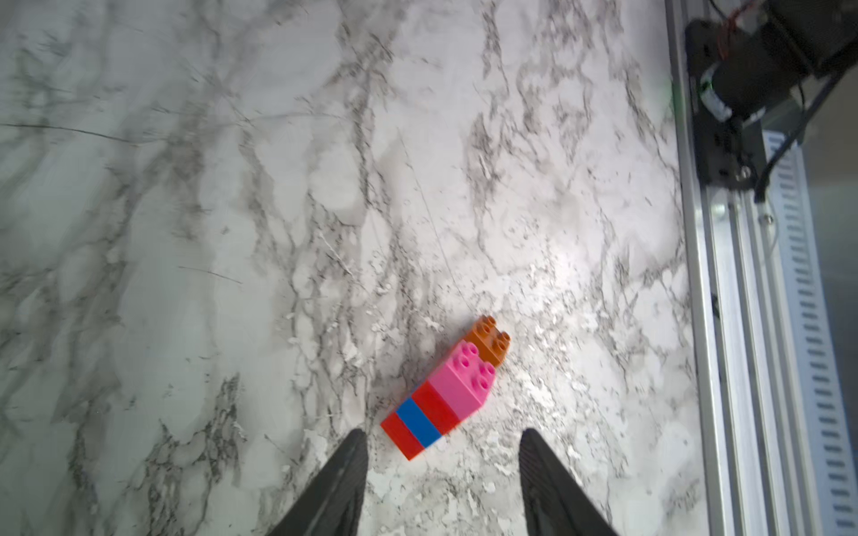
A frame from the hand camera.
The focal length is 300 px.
lateral correction for the pink brick = Right 0.015 m
gripper approach distance the pink brick = 0.069 m
